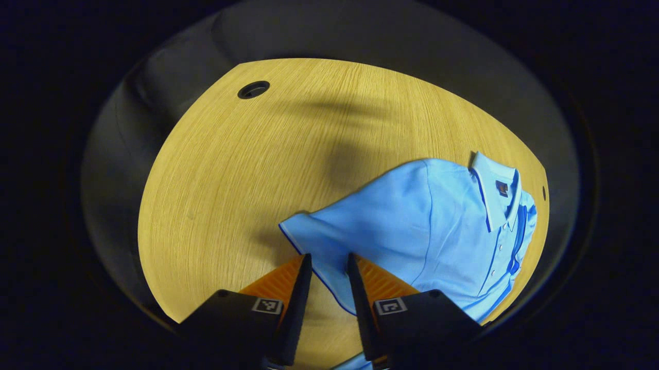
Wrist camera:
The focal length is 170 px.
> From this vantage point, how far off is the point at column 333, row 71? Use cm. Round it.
Somewhere near 20cm.
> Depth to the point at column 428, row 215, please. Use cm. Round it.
The camera is 15cm from the point at column 428, row 215.
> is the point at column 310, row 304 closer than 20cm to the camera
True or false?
true
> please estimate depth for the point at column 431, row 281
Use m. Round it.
0.12m from the camera.
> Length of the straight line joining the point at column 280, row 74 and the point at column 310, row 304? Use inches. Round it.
I get 14in.
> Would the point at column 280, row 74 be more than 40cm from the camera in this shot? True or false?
false
